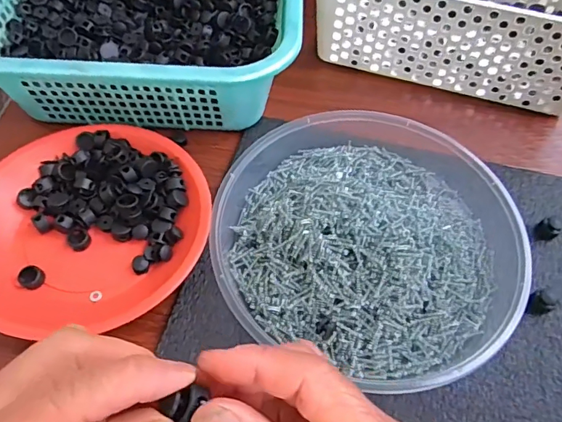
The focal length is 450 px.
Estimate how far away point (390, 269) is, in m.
0.337
